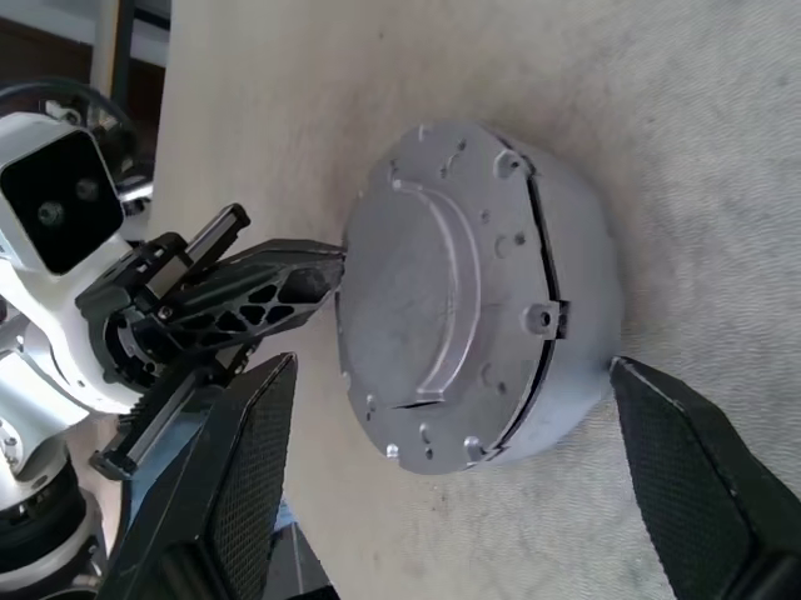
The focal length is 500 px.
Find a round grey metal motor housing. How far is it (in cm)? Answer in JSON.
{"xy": [479, 300], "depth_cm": 11.4}
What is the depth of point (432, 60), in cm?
19.4
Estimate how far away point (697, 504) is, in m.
0.072
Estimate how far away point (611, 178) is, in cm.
12.9
